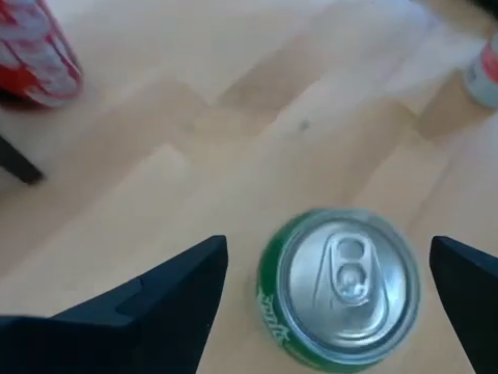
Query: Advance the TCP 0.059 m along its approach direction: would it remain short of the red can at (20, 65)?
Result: Yes
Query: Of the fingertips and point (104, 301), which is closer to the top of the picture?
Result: The fingertips
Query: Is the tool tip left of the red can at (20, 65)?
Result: No
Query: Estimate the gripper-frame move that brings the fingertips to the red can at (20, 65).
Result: Left by 0.181 m / up by 0.058 m / forward by 0.122 m
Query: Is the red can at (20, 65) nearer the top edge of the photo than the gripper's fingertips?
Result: Yes
